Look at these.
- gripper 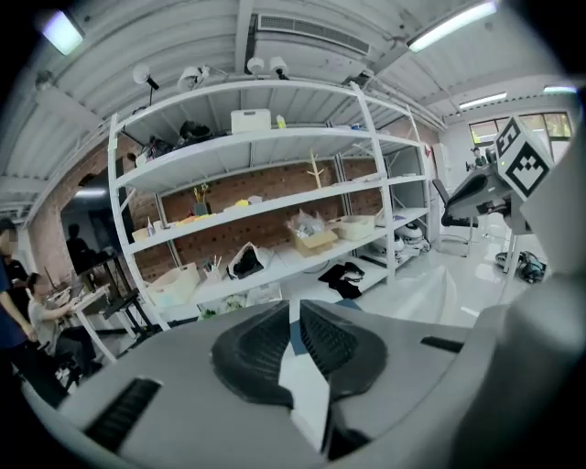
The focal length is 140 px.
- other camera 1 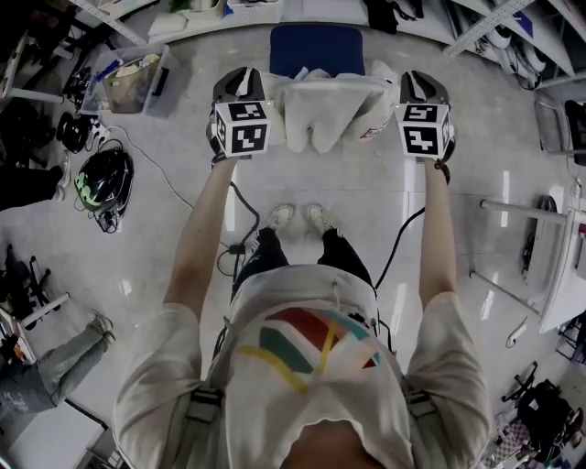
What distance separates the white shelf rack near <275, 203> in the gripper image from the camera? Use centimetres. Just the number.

76

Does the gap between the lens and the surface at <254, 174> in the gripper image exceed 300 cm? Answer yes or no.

No.

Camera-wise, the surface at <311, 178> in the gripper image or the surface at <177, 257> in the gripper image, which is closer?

surface at <177, 257> in the gripper image

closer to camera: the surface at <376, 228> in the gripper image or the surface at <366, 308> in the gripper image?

surface at <366, 308> in the gripper image

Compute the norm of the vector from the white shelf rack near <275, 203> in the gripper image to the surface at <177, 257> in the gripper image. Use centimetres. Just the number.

115

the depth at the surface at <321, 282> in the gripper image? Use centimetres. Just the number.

129

